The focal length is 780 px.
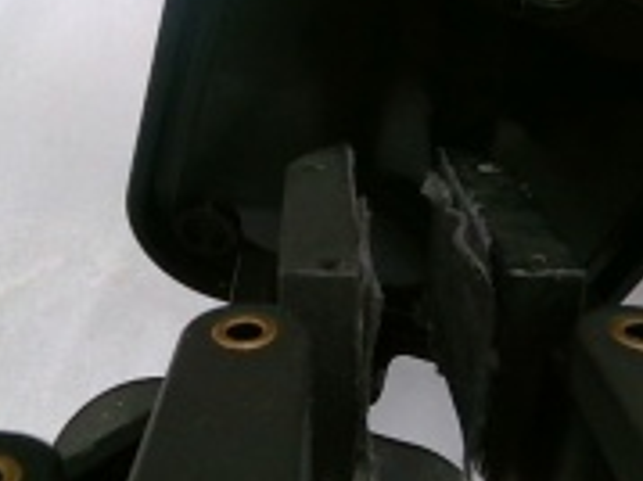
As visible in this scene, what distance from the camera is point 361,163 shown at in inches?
3.77

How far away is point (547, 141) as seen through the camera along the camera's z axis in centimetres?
9.4

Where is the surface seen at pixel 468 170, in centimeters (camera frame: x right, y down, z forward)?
(1.7, -0.8, 9.1)

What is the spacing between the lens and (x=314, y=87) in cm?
10.3

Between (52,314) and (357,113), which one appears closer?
(357,113)

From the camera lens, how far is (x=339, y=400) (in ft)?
0.26

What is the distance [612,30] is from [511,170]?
0.02m

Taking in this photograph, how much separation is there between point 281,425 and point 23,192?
18.1cm

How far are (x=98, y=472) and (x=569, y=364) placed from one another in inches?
1.81

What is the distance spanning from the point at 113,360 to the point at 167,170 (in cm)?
11.3

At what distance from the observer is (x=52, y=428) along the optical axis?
0.20 metres

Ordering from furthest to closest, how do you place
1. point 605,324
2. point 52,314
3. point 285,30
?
point 52,314 → point 285,30 → point 605,324

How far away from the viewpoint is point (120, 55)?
25.2cm

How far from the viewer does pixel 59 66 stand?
9.61 inches

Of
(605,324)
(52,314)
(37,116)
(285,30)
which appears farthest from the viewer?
(37,116)

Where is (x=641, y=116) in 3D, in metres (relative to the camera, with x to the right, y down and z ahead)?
(0.040, -0.016, 0.097)

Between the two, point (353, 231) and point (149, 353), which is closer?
point (353, 231)

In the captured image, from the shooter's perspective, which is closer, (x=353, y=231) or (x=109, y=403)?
(x=353, y=231)

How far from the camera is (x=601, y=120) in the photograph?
10.0 cm

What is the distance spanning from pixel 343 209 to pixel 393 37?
2.7cm

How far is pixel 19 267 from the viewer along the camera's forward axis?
0.21 m

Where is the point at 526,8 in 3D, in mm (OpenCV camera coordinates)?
(24, -27, 90)

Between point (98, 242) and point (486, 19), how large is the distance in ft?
0.51
